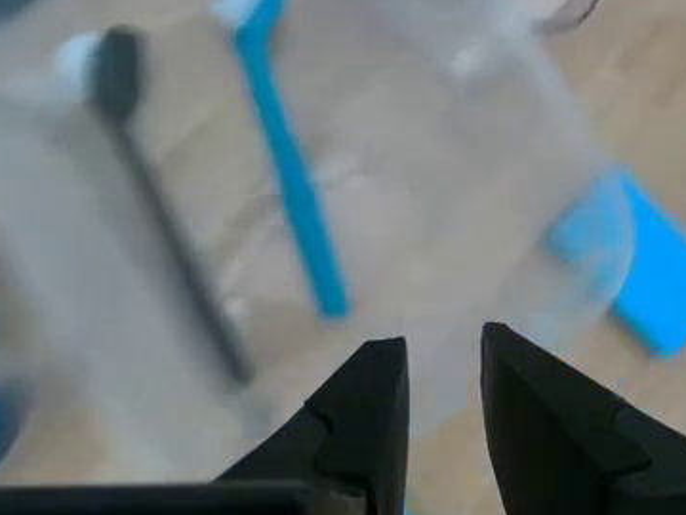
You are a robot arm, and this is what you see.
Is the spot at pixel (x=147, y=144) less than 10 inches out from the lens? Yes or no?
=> no
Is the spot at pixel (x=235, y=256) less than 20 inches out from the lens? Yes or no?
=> yes
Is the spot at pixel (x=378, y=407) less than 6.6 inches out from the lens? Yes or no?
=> yes
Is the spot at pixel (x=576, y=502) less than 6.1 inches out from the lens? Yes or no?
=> yes
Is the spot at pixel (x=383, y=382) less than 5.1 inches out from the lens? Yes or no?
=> yes
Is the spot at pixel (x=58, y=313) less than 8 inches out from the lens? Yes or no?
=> no
